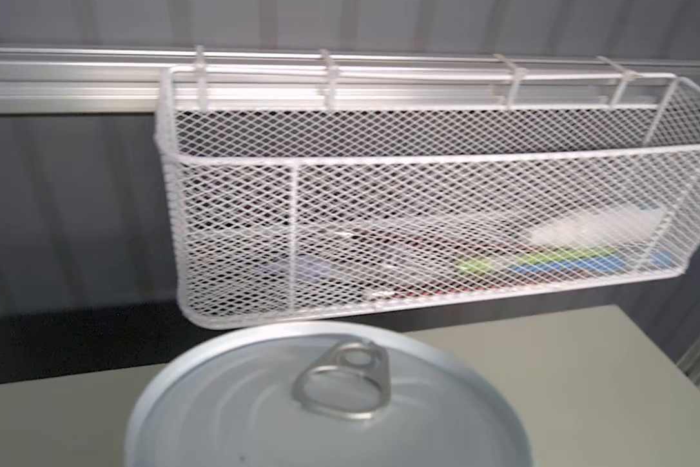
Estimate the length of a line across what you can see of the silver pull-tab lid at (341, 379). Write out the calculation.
Real size ≈ 2.2 cm
Endpoints: (295, 379), (389, 379)
Apparent size = 389 - 295 = 94 px
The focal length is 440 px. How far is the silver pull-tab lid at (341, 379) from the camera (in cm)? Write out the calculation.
Distance from the camera = focal length · real size / apparent size = 440 · 2.2 / 94 = 10.3 cm
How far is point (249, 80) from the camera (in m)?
0.288
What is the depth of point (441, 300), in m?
0.297
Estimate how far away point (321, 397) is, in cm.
9.9
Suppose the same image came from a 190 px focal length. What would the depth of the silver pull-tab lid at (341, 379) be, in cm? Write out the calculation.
Distance from the camera = focal length · real size / apparent size = 190 · 2.2 / 94 = 4.4 cm
